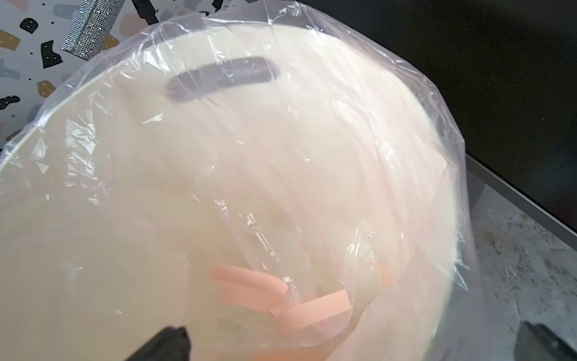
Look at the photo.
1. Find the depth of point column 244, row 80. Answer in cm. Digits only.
27.9
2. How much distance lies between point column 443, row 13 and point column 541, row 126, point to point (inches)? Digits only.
4.1
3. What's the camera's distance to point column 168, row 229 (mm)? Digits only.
316
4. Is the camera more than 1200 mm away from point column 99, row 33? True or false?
false
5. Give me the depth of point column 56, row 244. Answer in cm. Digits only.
25.0
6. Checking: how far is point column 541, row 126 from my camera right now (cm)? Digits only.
21.0
